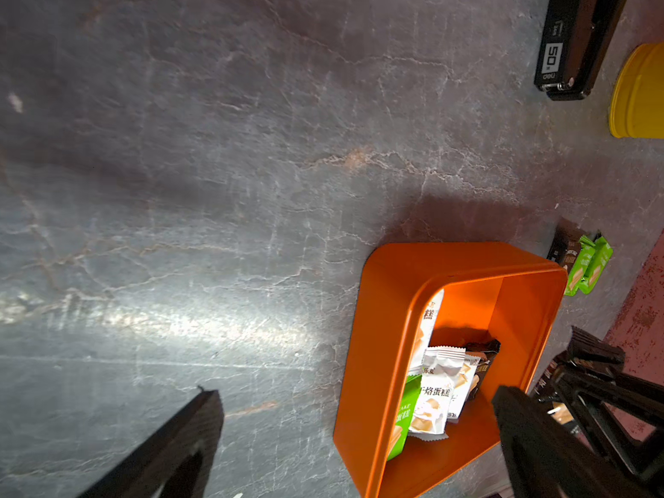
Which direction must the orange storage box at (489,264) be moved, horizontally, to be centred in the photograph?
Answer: left
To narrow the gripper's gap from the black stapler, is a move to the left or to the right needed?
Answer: right
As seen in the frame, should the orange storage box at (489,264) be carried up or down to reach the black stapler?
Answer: up
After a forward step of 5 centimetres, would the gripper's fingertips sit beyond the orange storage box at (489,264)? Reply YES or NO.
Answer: NO
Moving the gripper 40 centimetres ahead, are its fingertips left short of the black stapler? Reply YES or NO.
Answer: NO
